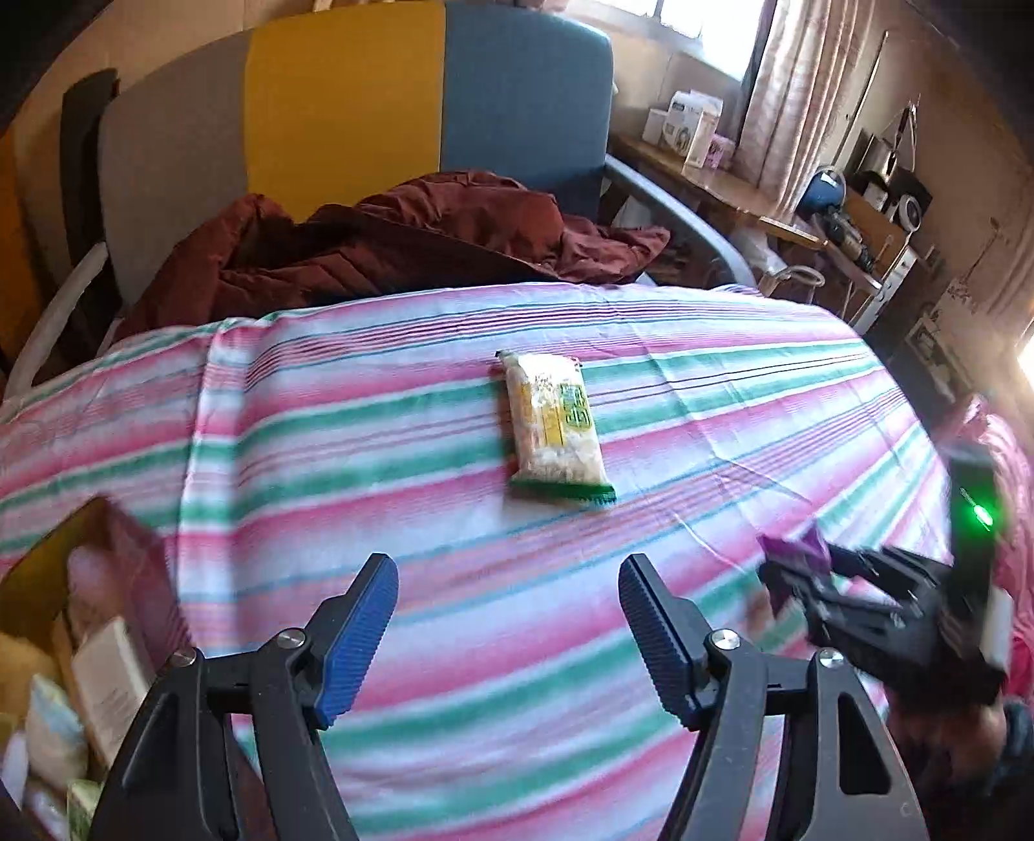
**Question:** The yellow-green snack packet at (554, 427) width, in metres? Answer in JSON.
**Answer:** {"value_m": 0.049}

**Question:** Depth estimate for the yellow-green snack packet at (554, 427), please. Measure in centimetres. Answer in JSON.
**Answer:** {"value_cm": 22.7}

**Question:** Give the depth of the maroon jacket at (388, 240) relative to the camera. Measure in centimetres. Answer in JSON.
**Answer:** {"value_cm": 35.0}

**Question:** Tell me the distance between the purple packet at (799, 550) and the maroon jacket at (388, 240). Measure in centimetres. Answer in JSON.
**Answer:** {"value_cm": 43.4}

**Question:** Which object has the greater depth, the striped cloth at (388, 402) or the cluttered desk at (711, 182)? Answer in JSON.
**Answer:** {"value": "cluttered desk"}

